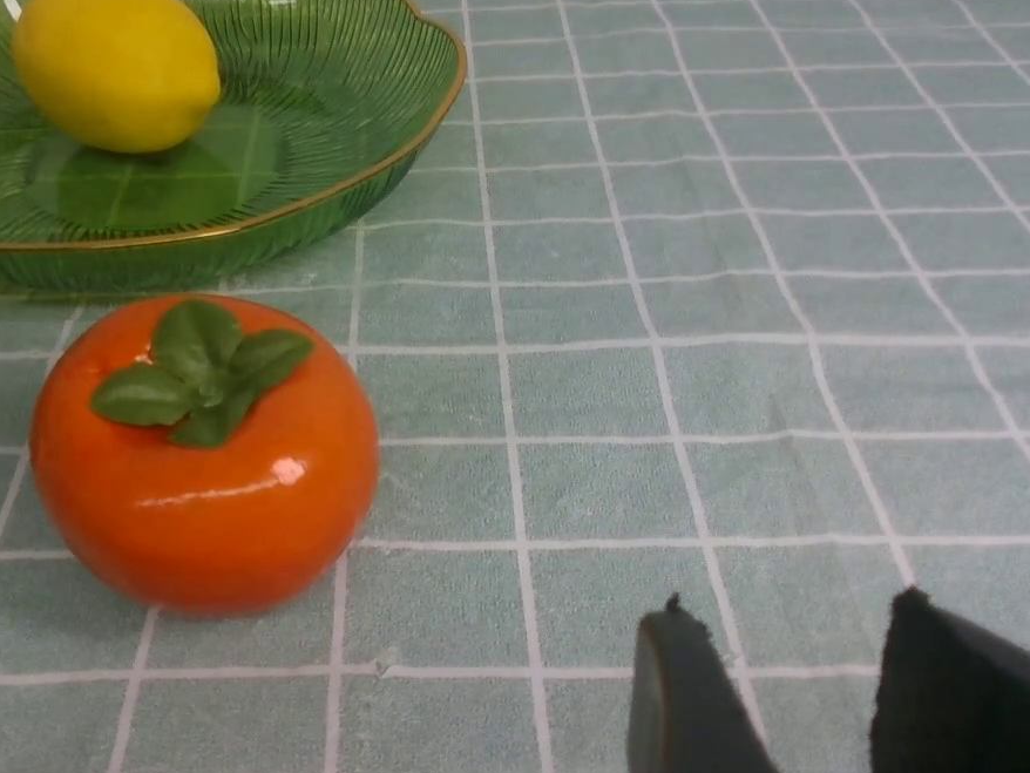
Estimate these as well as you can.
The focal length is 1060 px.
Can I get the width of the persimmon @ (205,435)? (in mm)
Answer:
83 mm.
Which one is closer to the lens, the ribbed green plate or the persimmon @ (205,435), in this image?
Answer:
The persimmon.
